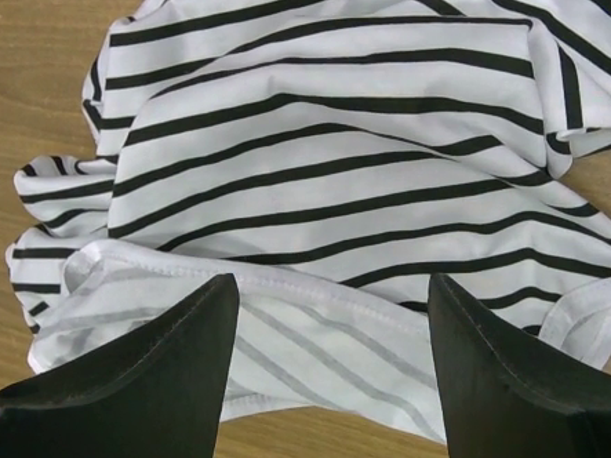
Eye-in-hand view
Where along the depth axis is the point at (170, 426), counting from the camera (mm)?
98 millimetres.
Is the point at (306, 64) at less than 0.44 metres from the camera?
Yes.
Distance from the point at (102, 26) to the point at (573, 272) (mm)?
263 millimetres.
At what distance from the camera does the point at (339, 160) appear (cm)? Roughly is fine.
22 centimetres.
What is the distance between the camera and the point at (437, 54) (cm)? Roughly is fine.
18 centimetres.
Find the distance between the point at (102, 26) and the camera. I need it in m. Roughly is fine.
0.29 metres.
